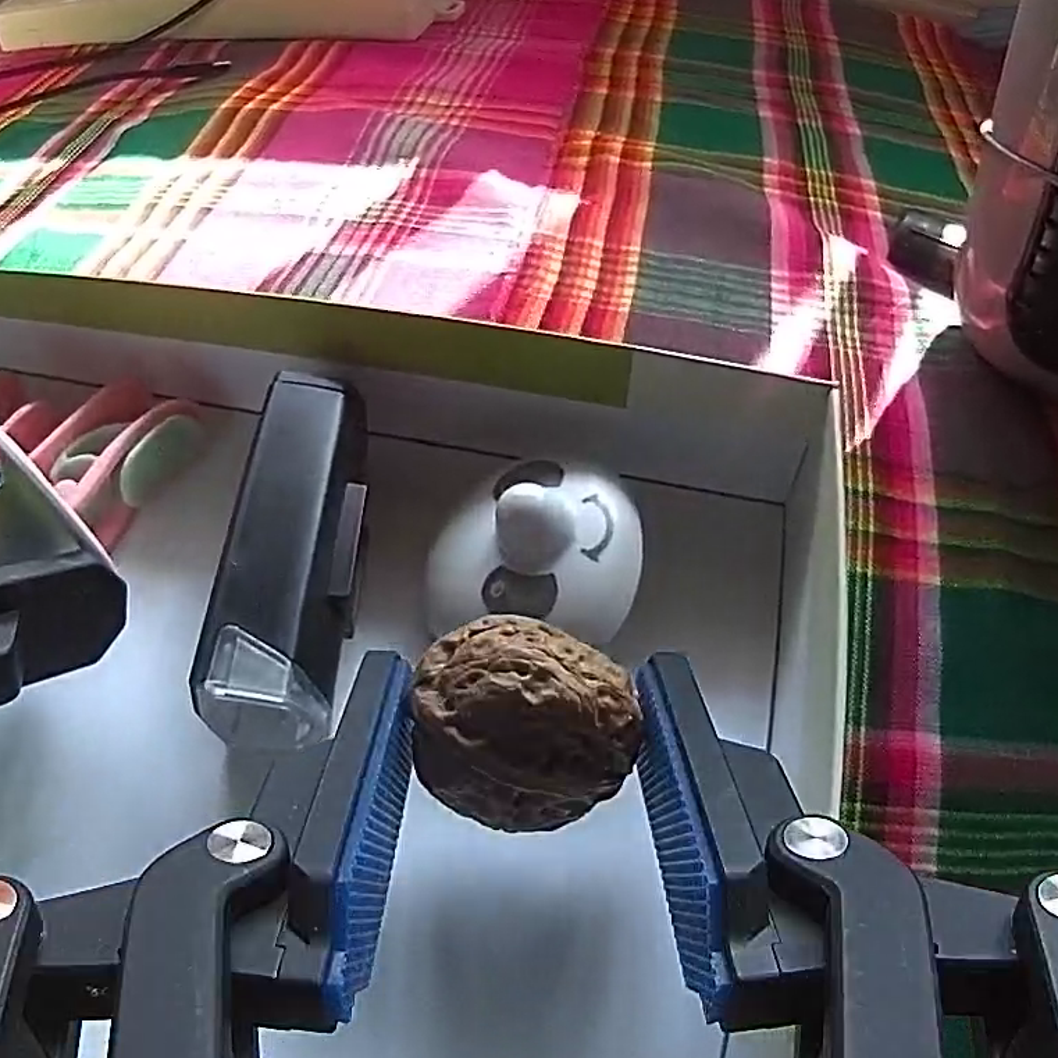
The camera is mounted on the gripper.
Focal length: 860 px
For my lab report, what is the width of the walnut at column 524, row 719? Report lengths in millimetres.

30 millimetres

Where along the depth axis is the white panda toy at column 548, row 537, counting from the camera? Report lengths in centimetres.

13.8 centimetres

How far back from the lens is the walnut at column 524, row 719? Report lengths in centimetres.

10.1 centimetres

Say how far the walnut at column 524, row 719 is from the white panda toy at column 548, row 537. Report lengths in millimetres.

42 millimetres

